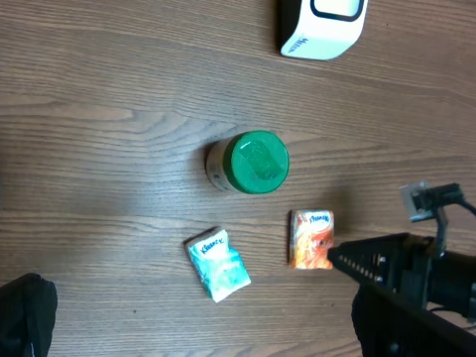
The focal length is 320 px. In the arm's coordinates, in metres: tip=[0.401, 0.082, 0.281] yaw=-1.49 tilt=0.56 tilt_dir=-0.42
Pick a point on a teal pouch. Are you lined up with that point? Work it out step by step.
Teal pouch: at (215, 258)
Where the gripper would land: (127, 214)
Error right in the picture ≈ 0.097 m
Error up in the picture ≈ -0.049 m
Picture right, in the arm's axes = (cos(yaw), sin(yaw)) = (cos(-1.49), sin(-1.49)) = (0.081, -0.997)
Picture up, in the arm's axes = (-sin(yaw), cos(yaw)) = (0.997, 0.081)
Move = error right * picture right + error up * picture up = 0.097 * (0.081, -0.997) + (-0.049) * (0.997, 0.081) = (-0.041, -0.101) m
Goal = tip + move = (0.401, 0.082) + (-0.041, -0.101) = (0.360, -0.019) m
Distance to move = sqrt((-0.041)^2 + (-0.101)^2) = 0.109 m
Lined up (within 0.02 m)? 0.109 >= 0.02, so no
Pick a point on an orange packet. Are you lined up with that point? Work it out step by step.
Orange packet: at (312, 222)
Where the gripper would land: (127, 214)
Error right in the picture ≈ 0.228 m
Error up in the picture ≈ -0.011 m
Picture right, in the arm's axes = (cos(yaw), sin(yaw)) = (cos(-1.49), sin(-1.49)) = (0.081, -0.997)
Picture up, in the arm's axes = (-sin(yaw), cos(yaw)) = (0.997, 0.081)
Move = error right * picture right + error up * picture up = 0.228 * (0.081, -0.997) + (-0.011) * (0.997, 0.081) = (0.008, -0.228) m
Goal = tip + move = (0.401, 0.082) + (0.008, -0.228) = (0.409, -0.146) m
Distance to move = sqrt(0.008^2 + (-0.228)^2) = 0.228 m
Lined up (within 0.02 m)? 0.228 >= 0.02, so no
